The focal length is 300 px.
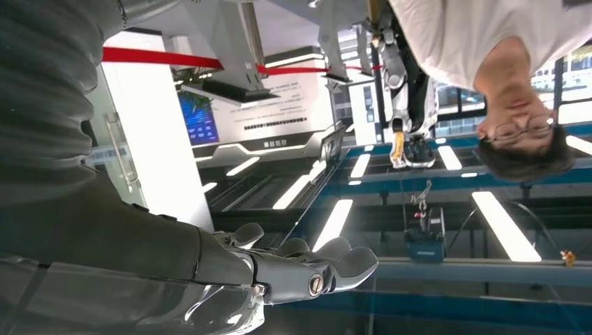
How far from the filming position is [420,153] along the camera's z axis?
229.8cm

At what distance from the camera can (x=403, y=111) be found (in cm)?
196.3

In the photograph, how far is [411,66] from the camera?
199.0cm
